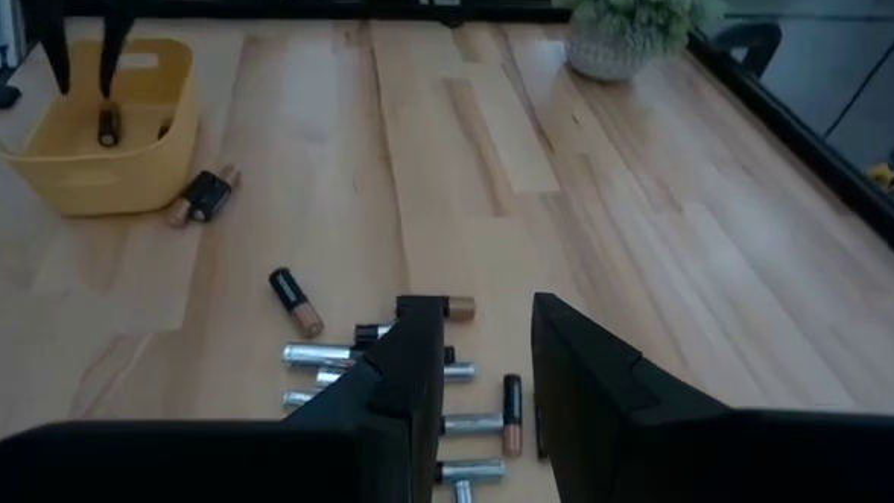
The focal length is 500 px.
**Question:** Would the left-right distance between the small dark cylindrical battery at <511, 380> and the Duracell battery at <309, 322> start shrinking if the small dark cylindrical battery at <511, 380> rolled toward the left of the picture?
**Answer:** yes

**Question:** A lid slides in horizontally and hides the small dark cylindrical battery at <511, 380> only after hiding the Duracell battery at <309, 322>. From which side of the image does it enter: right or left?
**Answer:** left

